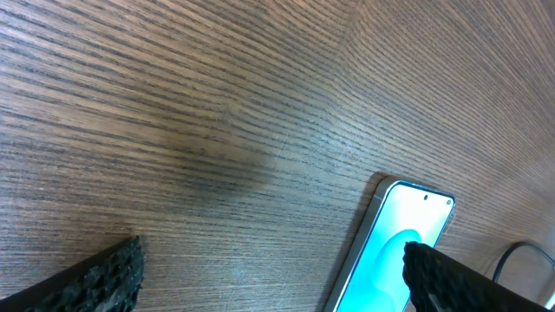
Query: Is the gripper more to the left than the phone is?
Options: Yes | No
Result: Yes
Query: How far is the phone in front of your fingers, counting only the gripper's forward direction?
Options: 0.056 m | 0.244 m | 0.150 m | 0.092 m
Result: 0.056 m
